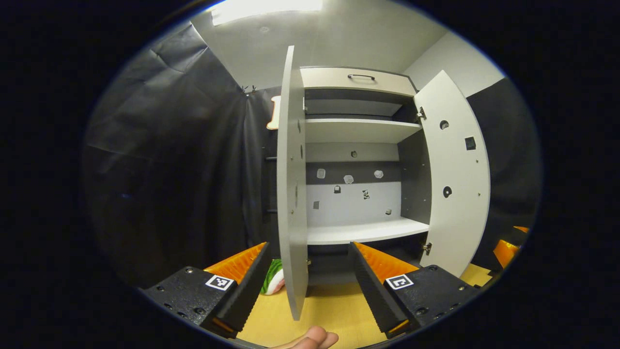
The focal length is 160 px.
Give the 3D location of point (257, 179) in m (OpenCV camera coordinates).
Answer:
(-0.333, 0.018, 0.961)

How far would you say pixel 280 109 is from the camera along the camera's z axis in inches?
8.99

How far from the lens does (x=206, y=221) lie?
2.179 ft

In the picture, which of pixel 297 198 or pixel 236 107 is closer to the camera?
pixel 297 198

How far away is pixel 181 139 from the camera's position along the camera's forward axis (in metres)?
0.542

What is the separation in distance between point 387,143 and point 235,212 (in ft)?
3.176

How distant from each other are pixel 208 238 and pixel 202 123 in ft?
2.390

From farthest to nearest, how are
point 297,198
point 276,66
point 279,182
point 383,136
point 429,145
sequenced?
point 276,66 → point 383,136 → point 429,145 → point 297,198 → point 279,182

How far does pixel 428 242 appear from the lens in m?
0.399

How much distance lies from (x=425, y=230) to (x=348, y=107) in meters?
0.643

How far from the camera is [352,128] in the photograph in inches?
20.56

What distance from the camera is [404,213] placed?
0.638 metres

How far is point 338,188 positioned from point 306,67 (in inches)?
24.27

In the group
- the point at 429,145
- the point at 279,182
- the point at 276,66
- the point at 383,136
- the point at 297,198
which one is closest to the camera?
the point at 279,182

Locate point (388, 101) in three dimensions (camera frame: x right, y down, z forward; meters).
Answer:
(0.325, -0.352, 0.505)

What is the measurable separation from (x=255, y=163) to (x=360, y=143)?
657 mm

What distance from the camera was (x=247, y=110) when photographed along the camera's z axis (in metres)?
0.963

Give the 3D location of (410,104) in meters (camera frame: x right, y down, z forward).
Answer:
(0.419, -0.340, 0.476)

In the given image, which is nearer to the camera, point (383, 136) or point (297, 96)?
point (297, 96)

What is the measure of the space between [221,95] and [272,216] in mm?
1000

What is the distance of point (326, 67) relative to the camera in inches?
18.35

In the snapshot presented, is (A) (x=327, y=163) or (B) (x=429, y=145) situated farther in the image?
(A) (x=327, y=163)

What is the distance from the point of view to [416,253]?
0.467 meters
